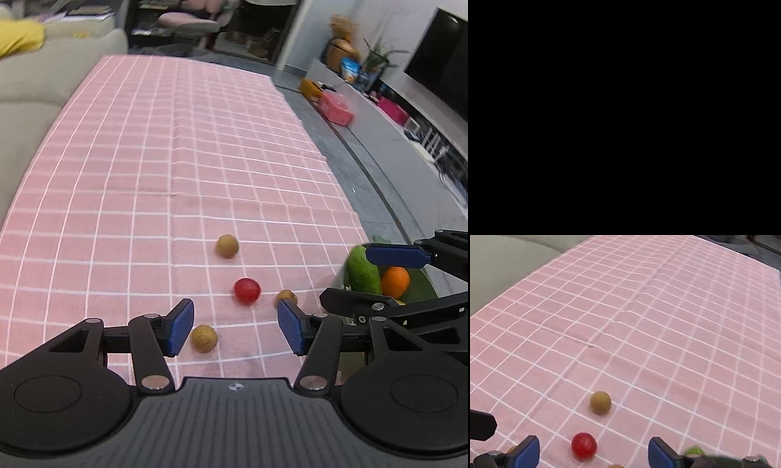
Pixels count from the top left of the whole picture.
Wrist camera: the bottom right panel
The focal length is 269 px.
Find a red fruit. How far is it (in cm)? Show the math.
Pixel: (583, 445)
Endpoints: (584, 432), (584, 461)
Apparent size = 461 - 432 = 29 px
True size: about 3.3 cm
Depth = focal length * true size / apparent size = 269 * 3.3 / 29 = 30.6 cm
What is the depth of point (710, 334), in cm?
44.8
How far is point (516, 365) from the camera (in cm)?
38.5
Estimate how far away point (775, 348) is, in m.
0.437
